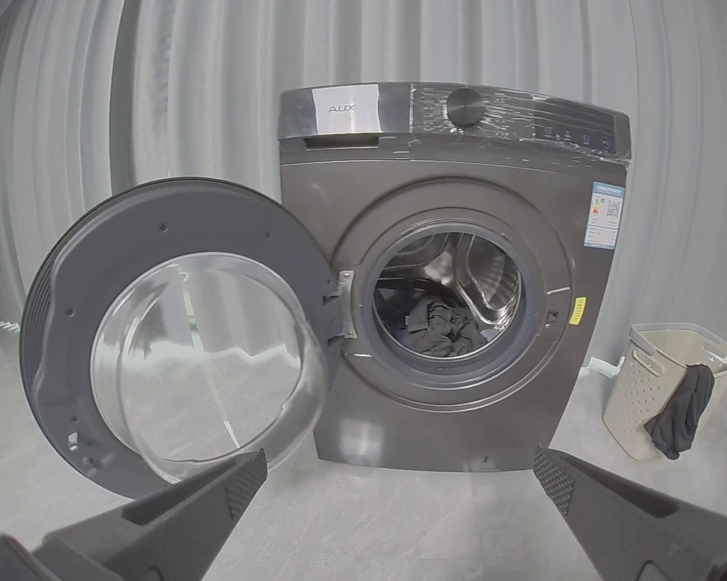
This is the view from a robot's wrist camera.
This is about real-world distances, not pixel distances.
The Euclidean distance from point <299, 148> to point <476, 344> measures 58.7 cm.
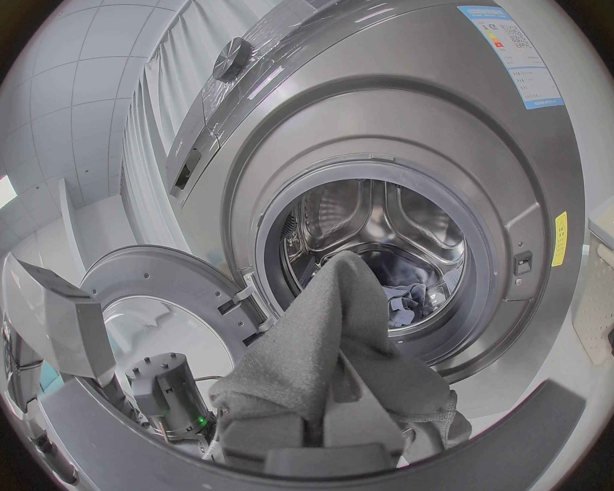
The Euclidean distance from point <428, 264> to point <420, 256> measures 3.6 cm.
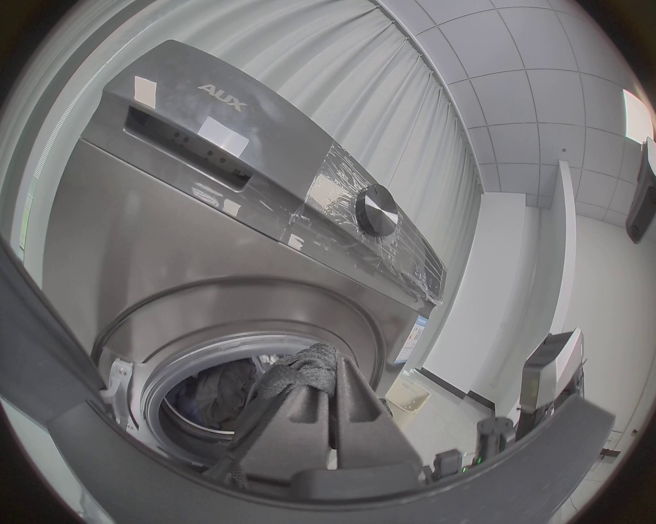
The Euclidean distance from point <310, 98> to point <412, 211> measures 91.3 cm.
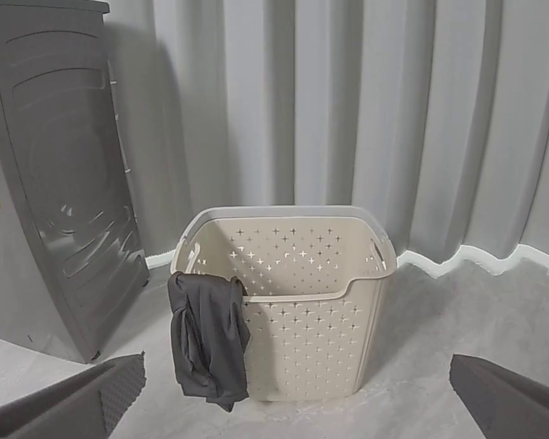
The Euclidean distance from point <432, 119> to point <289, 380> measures 81.0 cm.
